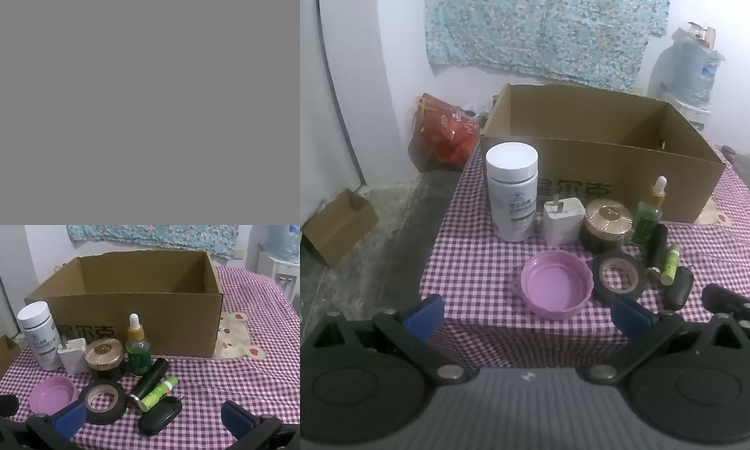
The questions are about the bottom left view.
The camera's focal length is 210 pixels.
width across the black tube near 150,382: 0.025 meters
